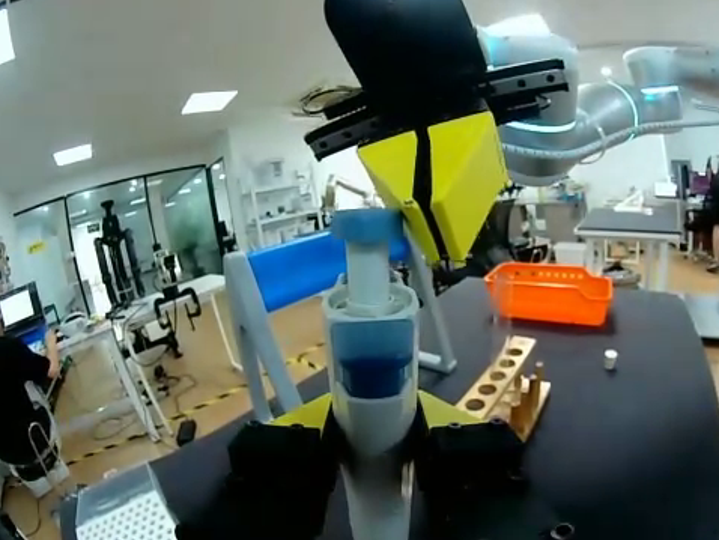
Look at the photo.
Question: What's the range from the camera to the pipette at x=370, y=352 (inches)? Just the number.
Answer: 3.5

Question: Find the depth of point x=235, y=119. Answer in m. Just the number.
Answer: 4.254

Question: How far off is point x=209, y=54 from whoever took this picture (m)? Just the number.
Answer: 2.166

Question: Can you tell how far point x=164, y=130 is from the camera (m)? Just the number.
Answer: 3.687

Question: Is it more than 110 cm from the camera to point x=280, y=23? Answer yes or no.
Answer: yes

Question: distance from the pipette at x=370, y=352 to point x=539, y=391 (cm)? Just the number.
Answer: 36.1

